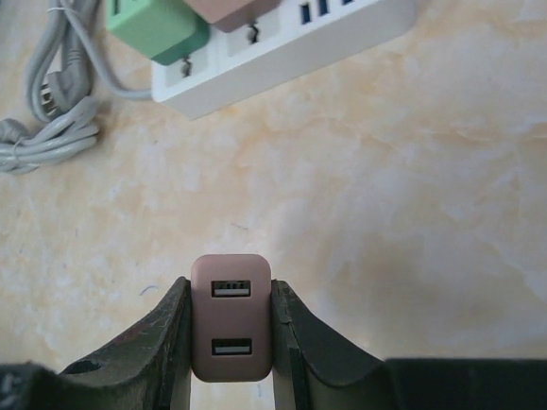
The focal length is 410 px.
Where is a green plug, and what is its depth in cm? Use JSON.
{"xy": [156, 25], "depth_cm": 22.5}
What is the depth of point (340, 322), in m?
0.208
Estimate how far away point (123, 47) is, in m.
0.344
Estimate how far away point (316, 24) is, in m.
0.204
